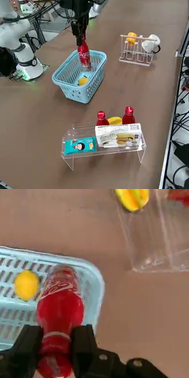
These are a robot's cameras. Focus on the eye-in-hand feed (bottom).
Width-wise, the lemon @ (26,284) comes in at 6.6 centimetres.
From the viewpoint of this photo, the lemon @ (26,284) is 49.5 centimetres away.
